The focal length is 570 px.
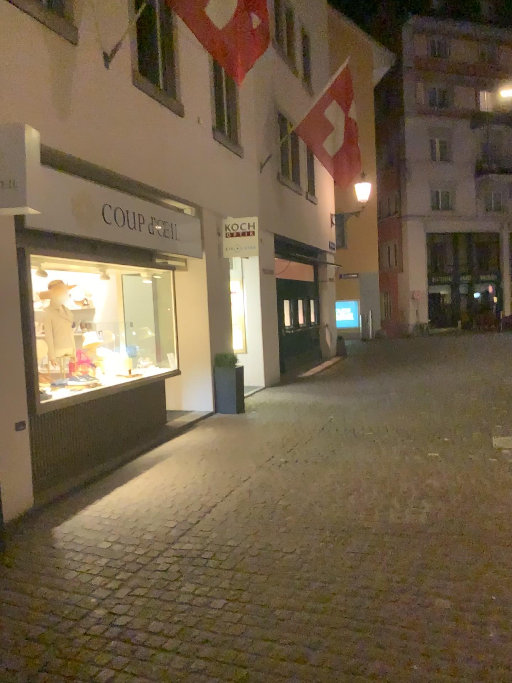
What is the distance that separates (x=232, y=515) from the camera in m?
4.38

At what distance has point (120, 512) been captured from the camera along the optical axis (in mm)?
4535

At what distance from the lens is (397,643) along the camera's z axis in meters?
2.62

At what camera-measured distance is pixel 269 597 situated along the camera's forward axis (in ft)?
10.2

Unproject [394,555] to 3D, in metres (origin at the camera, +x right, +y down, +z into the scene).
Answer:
(0.86, 1.36, 3.49)

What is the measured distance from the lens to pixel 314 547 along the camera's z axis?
370 centimetres

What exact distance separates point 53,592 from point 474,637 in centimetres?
236

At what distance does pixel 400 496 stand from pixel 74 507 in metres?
2.63

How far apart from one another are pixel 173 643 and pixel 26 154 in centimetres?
326

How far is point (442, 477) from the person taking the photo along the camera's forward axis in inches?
188

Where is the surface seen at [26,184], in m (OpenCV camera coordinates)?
(-1.61, -1.06, 4.00)

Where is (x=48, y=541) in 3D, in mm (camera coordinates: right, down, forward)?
(-1477, 1482, 4043)

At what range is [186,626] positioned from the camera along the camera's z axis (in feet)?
9.60

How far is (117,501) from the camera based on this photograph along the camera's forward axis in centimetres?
476

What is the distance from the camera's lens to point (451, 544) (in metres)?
3.57
